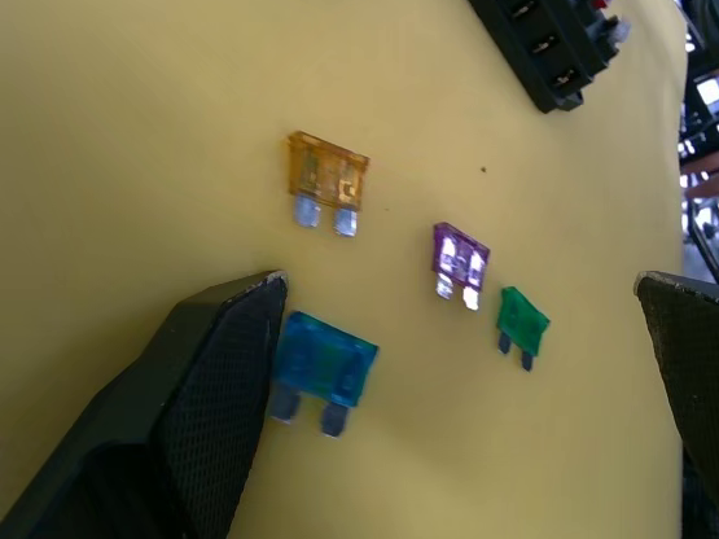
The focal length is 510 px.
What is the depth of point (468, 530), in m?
0.112
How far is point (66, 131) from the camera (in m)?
0.077
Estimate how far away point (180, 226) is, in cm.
8.6
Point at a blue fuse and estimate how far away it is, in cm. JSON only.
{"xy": [321, 371], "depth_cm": 9.6}
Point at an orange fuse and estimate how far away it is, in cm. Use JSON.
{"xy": [324, 180], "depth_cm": 10.8}
